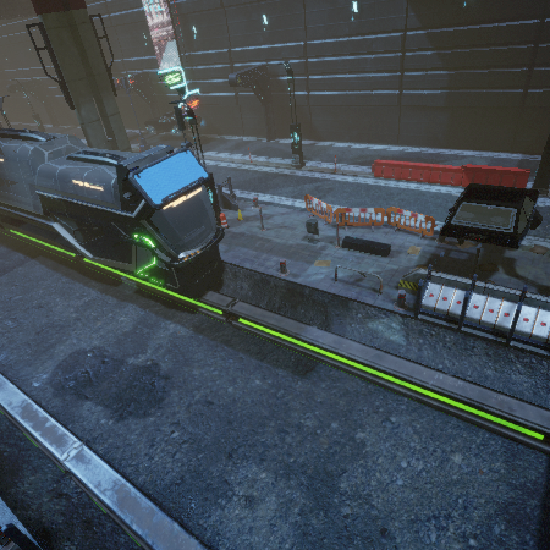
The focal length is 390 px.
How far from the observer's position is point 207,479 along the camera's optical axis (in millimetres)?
9569

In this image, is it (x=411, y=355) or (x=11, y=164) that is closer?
(x=411, y=355)

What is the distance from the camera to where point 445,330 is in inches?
456

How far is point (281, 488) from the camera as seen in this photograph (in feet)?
30.3

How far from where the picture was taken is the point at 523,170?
17306mm

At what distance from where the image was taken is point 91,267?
18590 mm

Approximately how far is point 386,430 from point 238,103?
25.8 metres

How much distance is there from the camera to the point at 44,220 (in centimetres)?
1660

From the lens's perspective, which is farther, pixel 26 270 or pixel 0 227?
pixel 0 227

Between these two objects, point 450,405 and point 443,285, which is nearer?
point 450,405

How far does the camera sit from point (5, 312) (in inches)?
650

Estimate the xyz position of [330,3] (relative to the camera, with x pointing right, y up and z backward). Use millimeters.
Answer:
(3048, 15212, -22408)

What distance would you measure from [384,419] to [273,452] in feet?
10.1

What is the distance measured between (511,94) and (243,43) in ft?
54.6

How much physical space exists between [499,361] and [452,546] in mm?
4954

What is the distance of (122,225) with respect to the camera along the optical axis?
516 inches

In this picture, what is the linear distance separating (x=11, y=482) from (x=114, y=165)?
989cm

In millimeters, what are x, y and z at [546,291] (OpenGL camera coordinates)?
(8226, -520, -12305)

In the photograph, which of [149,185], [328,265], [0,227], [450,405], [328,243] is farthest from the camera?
[0,227]

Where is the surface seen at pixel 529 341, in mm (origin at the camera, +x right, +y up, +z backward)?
(6624, -1756, -10526)

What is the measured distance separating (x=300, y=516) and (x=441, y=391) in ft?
15.3

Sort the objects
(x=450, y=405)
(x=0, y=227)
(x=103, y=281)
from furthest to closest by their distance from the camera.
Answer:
(x=0, y=227), (x=103, y=281), (x=450, y=405)

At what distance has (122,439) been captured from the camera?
1074 centimetres
